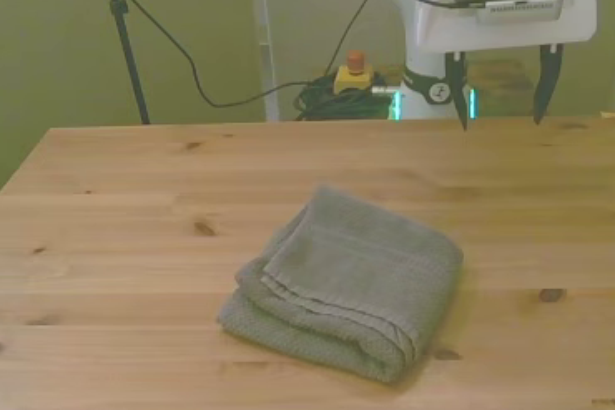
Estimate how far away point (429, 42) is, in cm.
71.5
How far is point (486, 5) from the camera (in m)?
0.701
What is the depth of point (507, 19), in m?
0.705
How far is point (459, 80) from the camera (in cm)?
74.4
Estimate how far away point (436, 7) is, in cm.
69.6
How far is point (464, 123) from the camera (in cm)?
76.9
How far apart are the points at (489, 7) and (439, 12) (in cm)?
5.4
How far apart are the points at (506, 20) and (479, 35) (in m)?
0.032
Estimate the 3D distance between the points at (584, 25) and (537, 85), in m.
0.083
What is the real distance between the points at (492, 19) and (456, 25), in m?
0.040
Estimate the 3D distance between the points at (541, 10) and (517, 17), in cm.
2.5
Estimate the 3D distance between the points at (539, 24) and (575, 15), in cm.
3.9
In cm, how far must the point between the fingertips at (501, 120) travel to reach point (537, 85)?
5.8
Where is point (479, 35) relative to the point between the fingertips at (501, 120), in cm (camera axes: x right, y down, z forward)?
-4.0, -8.7, -6.7
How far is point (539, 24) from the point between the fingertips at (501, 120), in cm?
12.5
